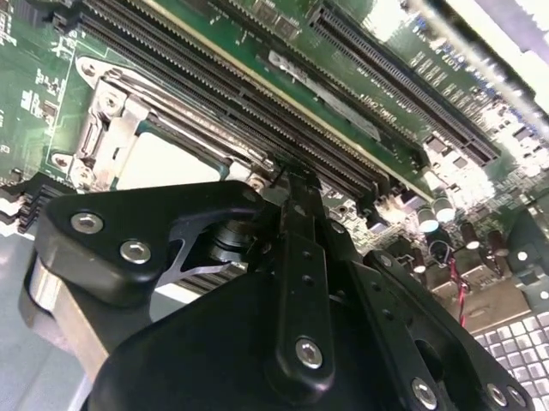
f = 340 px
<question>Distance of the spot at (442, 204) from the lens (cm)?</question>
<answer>15.7</answer>
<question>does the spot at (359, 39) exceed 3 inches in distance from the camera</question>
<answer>Yes</answer>
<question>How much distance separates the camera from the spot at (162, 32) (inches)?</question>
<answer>4.7</answer>
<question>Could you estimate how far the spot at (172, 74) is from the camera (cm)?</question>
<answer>12.9</answer>
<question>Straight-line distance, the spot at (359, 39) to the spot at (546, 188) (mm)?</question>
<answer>114</answer>
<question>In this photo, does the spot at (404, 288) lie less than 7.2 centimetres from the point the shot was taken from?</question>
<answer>No</answer>
